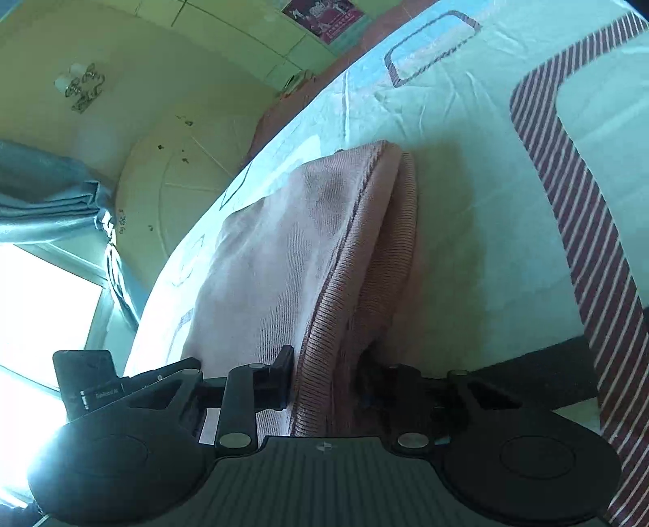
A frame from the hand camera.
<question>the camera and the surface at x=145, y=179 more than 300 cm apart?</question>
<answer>No</answer>
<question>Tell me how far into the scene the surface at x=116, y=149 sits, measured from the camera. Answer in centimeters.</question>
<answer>Roughly 116.9 cm from the viewpoint.</answer>
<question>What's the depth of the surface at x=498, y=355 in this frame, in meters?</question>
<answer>Its depth is about 0.099 m.</answer>
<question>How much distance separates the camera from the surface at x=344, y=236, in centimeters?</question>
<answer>Close to 13.1 cm.</answer>
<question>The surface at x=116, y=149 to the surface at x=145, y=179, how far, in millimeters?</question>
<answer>Best guess: 273 mm.</answer>
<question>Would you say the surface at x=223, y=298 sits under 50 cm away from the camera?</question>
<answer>Yes</answer>
